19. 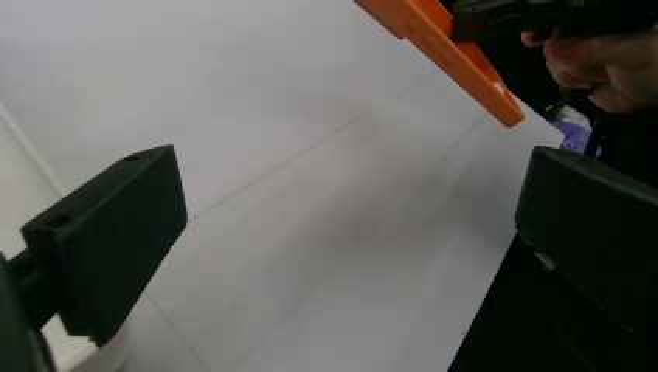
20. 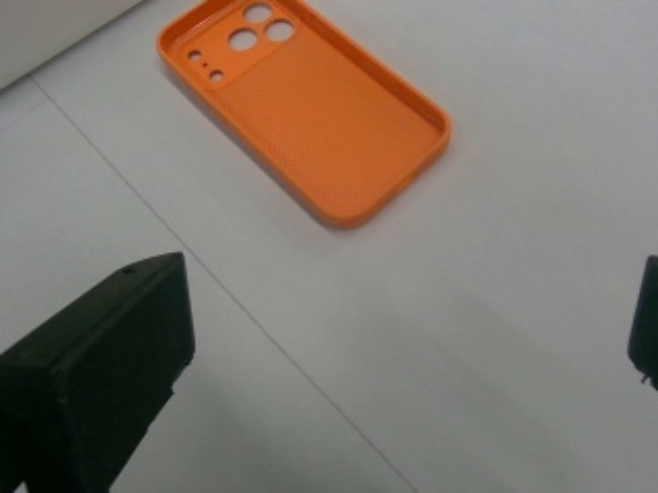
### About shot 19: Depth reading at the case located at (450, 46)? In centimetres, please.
around 14.9 centimeters

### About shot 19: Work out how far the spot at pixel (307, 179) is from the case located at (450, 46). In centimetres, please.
around 16.9 centimeters

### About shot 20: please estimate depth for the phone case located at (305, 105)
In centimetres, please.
around 22.5 centimeters

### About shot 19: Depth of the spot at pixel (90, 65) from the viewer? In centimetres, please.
around 27.1 centimeters

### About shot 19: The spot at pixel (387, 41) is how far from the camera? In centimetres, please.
around 47.9 centimeters

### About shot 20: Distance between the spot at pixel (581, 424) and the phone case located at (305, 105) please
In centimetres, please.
around 18.4 centimeters

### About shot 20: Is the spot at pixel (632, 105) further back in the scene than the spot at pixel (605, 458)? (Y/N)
Y

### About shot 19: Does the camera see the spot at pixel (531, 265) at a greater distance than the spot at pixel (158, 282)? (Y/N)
Y

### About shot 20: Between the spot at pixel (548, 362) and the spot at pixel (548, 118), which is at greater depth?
the spot at pixel (548, 118)

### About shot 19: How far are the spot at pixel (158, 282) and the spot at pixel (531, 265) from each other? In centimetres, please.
around 35.2 centimeters

